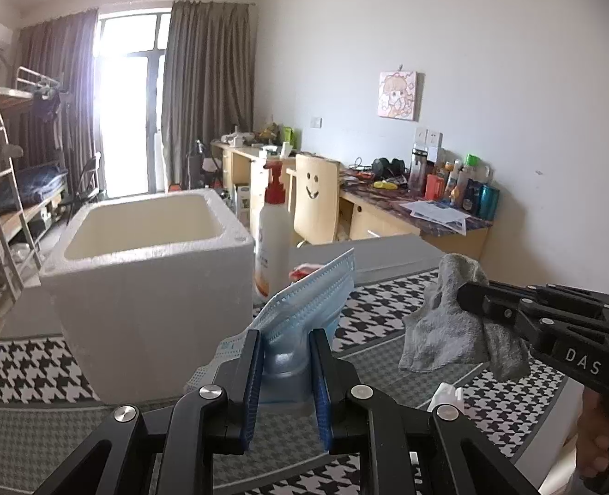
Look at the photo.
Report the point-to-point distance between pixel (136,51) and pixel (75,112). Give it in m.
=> 1.10
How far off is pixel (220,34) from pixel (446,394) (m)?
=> 4.09
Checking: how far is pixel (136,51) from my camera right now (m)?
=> 2.52
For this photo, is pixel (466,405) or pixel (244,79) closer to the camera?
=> pixel (466,405)
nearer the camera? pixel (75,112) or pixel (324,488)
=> pixel (324,488)
